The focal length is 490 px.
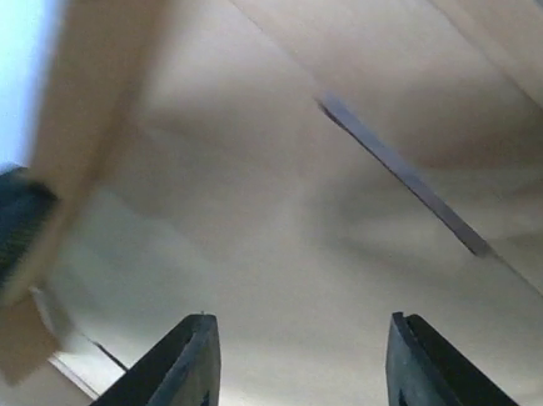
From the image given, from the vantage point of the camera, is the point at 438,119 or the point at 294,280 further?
the point at 294,280

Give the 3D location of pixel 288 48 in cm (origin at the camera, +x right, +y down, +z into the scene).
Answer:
(0.4, -3.5, 10.7)

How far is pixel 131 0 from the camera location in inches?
3.96

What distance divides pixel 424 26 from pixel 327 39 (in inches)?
0.81

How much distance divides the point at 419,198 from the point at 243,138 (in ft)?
0.153

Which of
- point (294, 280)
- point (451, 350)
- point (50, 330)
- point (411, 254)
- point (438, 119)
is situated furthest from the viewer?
point (50, 330)

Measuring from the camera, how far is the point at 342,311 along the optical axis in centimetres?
14.6

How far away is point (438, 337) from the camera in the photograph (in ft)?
0.266

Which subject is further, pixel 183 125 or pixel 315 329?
pixel 315 329

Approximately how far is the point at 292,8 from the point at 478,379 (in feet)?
0.257

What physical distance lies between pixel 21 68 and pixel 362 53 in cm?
68.7

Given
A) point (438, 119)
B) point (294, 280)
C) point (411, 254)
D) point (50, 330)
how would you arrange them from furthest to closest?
point (50, 330) → point (294, 280) → point (411, 254) → point (438, 119)

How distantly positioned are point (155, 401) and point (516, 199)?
0.271 feet

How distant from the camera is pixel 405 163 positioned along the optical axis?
11.2 cm

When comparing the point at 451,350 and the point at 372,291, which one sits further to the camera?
the point at 372,291

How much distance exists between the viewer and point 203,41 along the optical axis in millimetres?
115

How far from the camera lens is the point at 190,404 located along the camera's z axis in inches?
3.34

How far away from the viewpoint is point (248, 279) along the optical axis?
0.517 feet

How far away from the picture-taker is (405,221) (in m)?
0.120

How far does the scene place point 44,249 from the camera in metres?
0.179

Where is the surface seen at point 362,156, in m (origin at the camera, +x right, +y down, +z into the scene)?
(0.022, -0.011, 0.115)

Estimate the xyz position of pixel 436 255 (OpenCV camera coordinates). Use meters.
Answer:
(0.041, 0.013, 0.120)
